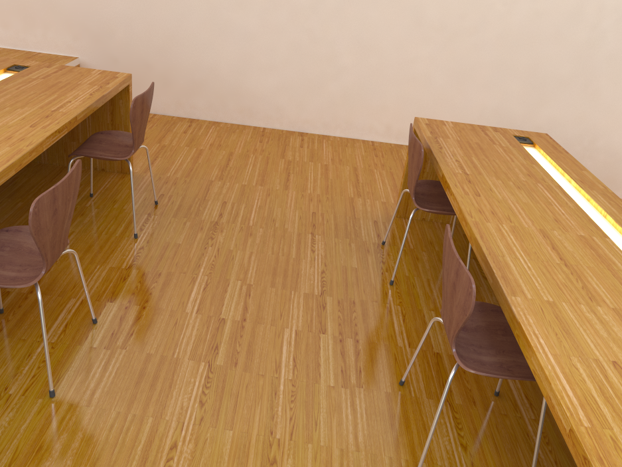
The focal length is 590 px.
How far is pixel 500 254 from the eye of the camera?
190 cm

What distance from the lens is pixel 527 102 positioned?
4676 millimetres

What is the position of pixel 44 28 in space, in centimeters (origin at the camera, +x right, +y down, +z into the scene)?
(-203, -156, 447)

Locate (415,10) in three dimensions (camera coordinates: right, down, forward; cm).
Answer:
(78, -165, 438)

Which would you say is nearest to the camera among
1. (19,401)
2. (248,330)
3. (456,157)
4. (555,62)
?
(19,401)

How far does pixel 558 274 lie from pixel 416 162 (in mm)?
953

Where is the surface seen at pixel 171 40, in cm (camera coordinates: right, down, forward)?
(-107, -148, 450)

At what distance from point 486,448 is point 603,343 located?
643 millimetres

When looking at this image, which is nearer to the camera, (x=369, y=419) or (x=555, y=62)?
(x=369, y=419)

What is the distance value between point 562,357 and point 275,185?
2521mm

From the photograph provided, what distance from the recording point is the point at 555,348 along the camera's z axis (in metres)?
1.47

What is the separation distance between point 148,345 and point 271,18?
119 inches

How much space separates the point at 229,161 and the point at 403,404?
2.39 metres

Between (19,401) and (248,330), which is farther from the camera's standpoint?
(248,330)

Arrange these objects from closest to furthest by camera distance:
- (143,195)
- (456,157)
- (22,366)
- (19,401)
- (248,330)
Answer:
1. (19,401)
2. (22,366)
3. (248,330)
4. (456,157)
5. (143,195)

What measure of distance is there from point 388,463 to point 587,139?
3862 millimetres

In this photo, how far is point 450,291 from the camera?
67.6 inches

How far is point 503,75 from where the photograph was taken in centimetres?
458

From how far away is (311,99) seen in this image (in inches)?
185

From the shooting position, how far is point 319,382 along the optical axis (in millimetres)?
2147

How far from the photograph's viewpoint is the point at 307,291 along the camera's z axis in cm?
268

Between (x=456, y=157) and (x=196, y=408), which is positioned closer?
(x=196, y=408)

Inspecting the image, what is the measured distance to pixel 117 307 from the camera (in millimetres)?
2394
